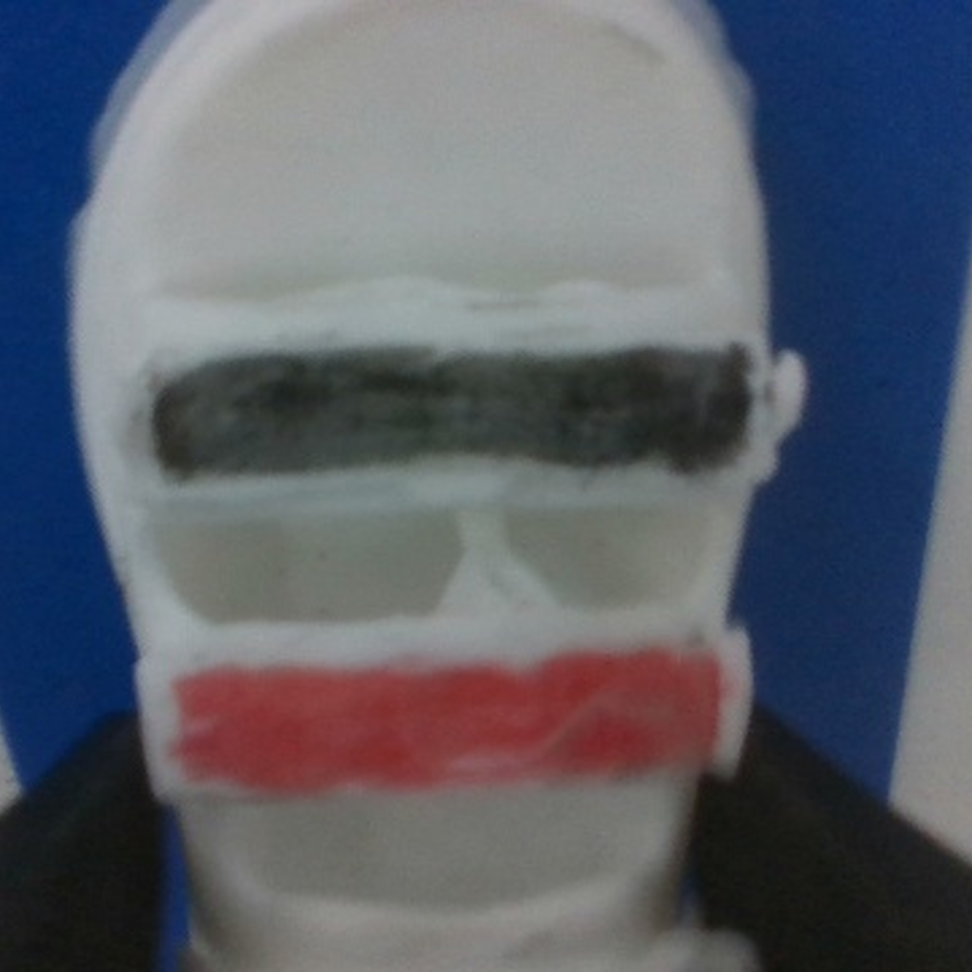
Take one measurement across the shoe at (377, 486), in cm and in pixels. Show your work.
Physical size ≈ 5.3 cm
Edge pixels: (95, 486), (760, 486)
Size in pixels = 760 - 95 = 665 px
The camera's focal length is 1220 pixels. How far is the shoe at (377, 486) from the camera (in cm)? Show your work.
Distance from the camera = focal length * physical size / size in pixels = 1220 * 5.3 / 665 = 9.7 cm
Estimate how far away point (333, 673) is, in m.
0.097
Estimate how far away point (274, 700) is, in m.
0.097
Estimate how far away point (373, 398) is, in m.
0.095
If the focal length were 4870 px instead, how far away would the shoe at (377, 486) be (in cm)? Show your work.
Distance from the camera = focal length * physical size / size in pixels = 4870 * 5.3 / 665 = 38.8 cm
